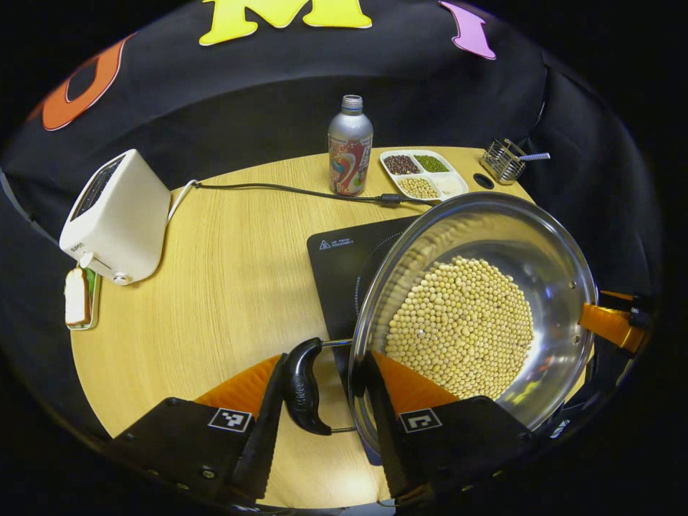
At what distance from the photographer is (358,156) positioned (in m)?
0.09

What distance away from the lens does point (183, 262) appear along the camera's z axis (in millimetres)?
92

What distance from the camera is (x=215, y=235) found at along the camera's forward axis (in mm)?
100

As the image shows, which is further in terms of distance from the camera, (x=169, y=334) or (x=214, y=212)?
(x=214, y=212)

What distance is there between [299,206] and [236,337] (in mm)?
76

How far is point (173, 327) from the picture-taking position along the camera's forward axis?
0.250ft

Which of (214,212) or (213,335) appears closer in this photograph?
(213,335)

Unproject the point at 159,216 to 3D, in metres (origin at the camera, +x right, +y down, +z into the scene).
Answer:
(-0.099, -0.026, 0.092)

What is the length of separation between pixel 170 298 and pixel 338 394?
8.7cm

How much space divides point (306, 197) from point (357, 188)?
1.06 inches

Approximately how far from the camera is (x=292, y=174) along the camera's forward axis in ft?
0.41

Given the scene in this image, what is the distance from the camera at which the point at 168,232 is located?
3.94 inches

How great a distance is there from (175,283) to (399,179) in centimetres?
13.0

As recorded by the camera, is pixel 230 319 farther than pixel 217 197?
No

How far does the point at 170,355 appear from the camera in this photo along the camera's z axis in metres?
0.07

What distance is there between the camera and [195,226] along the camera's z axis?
0.10 m

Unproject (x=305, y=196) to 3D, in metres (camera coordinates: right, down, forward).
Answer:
(-0.020, -0.036, 0.114)

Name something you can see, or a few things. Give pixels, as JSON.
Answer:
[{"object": "cooktop", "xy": [342, 272]}, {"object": "pot", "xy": [471, 322]}]
